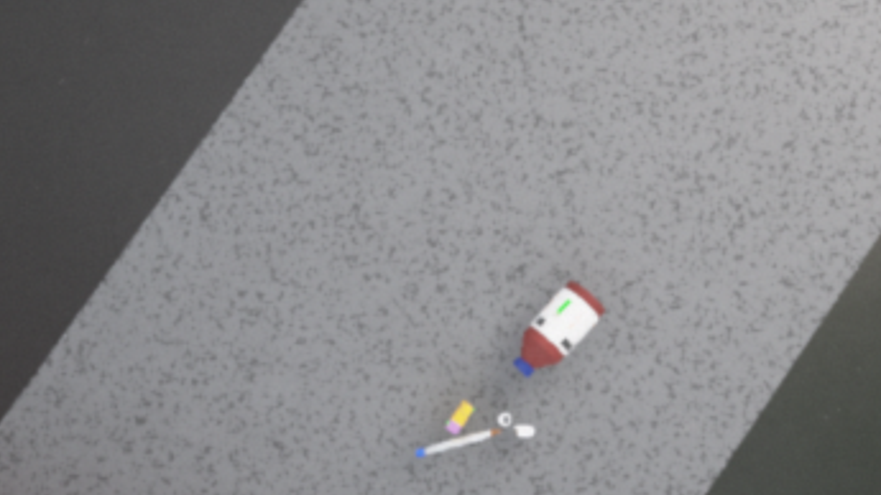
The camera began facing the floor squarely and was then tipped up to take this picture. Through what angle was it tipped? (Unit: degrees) 9 degrees.
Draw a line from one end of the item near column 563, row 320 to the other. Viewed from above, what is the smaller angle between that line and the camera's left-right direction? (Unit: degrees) 48 degrees.
